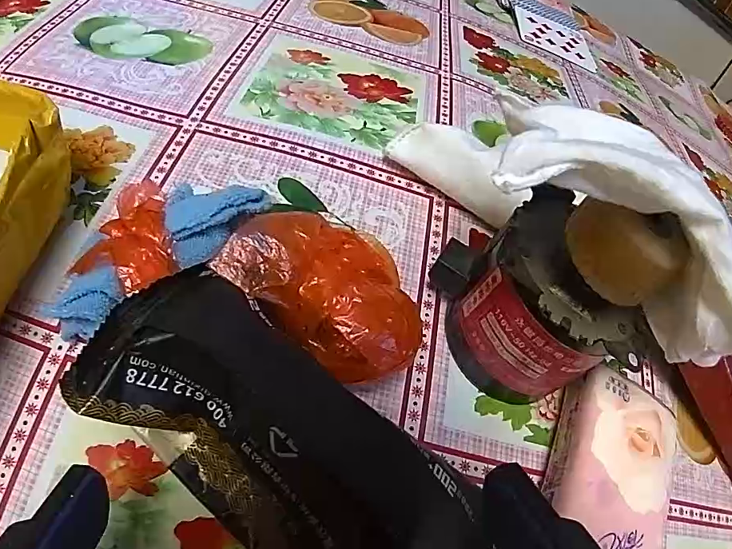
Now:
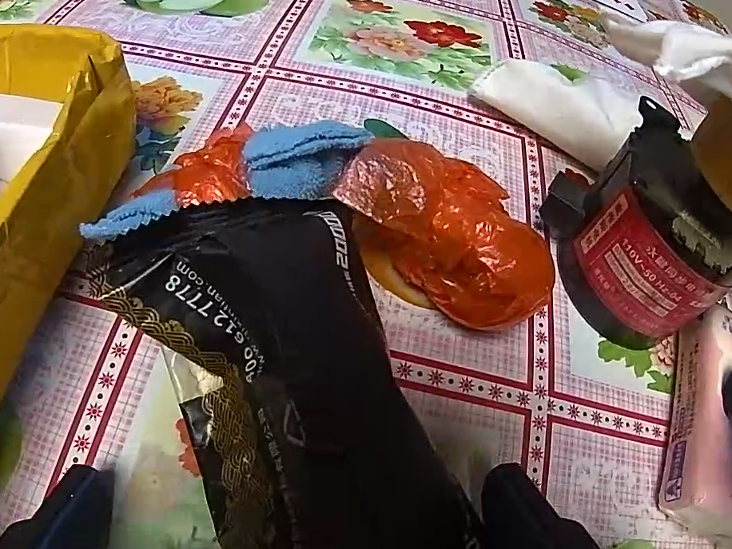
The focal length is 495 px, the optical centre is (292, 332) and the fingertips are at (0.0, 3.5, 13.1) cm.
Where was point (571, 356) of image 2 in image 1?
[445, 409]
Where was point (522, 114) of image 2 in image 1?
[431, 176]
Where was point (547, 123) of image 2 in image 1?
[455, 186]
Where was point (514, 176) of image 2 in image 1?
[415, 236]
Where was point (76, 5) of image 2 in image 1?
[34, 43]
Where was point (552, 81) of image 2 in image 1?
[464, 145]
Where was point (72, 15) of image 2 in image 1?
[29, 53]
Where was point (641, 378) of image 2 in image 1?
[517, 431]
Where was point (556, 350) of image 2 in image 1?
[430, 403]
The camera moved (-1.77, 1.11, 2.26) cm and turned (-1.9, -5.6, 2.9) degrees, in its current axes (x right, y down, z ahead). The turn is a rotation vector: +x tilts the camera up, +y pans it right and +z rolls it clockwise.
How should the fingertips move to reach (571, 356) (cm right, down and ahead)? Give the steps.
Match in image 1: (445, 409)
Lens distortion: too large to triangulate
Depth by eye: about 14.2 cm
Right of the camera: about 9.1 cm
Down from the camera: about 0.8 cm
Offset = (right, down, depth) - fingertips = (9.1, 0.8, 14.2) - (0.0, 3.5, 13.1) = (9.1, -2.7, 1.1) cm
Would closing now pinch that exact spot? no
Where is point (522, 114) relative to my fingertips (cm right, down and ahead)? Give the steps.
Match in image 1: (431, 176)
Lens distortion: too large to triangulate
Depth by eye: about 17.9 cm
Right of the camera: about 9.7 cm
Down from the camera: about -9.2 cm
Offset = (right, down, depth) - fingertips = (9.7, -9.2, 17.9) - (0.0, 3.5, 13.1) = (9.7, -12.7, 4.8) cm
Would closing now pinch that exact spot? no
